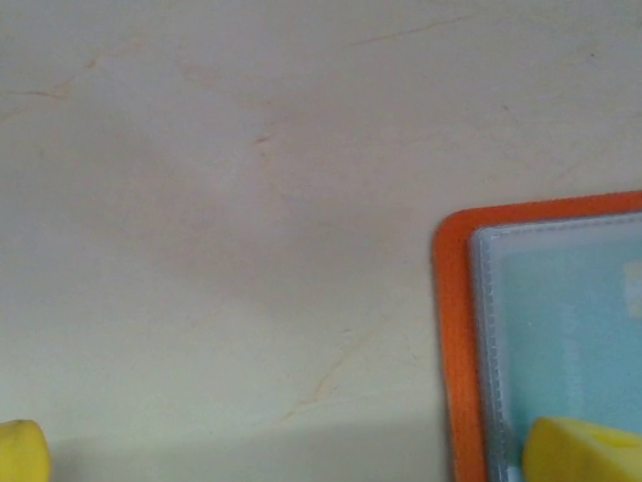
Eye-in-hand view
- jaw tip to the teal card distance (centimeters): 7
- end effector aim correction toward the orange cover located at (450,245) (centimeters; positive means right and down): [3, -3]
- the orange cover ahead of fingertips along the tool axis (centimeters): 2
